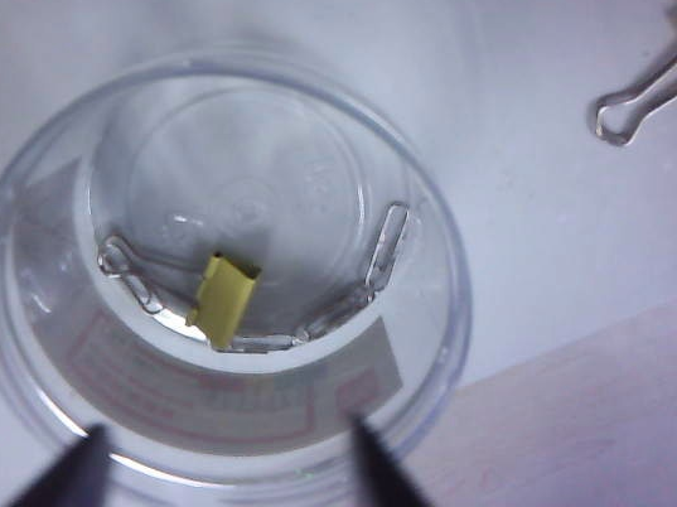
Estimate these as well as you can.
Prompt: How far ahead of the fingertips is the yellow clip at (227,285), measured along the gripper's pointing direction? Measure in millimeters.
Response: 74

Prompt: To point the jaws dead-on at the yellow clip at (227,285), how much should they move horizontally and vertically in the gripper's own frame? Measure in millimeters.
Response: left by 9, down by 25

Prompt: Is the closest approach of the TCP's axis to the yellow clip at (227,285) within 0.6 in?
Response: no

